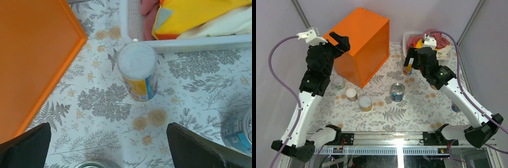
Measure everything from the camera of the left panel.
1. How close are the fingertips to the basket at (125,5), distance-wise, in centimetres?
33.5 centimetres
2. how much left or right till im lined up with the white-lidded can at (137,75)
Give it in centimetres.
right by 4.3 centimetres
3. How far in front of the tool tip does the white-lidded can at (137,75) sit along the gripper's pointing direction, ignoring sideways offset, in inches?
6.2 inches
